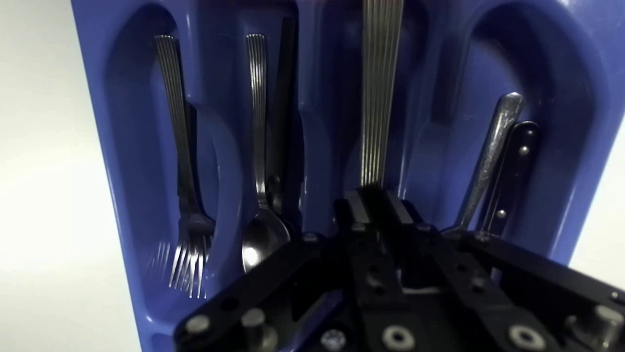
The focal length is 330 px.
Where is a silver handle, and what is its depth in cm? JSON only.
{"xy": [257, 52], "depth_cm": 22.1}
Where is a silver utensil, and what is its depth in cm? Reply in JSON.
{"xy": [196, 226], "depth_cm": 27.8}
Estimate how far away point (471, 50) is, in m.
0.19
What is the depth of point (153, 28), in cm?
20.8
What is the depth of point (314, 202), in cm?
24.4
